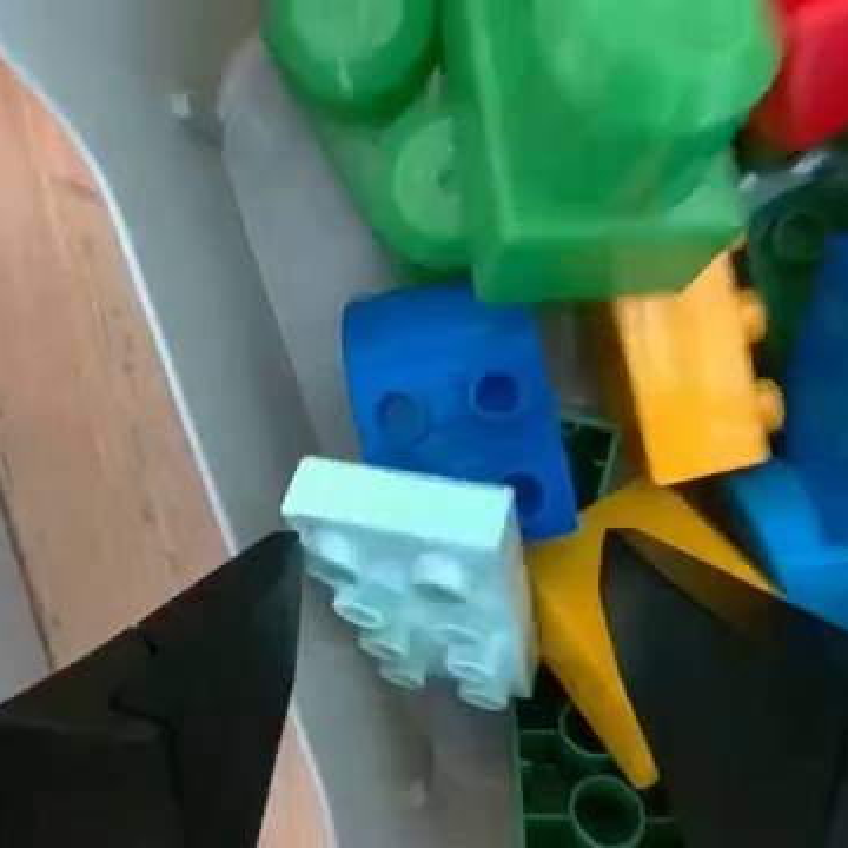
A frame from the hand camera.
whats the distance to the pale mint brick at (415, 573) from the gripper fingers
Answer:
Approximately 5 mm.
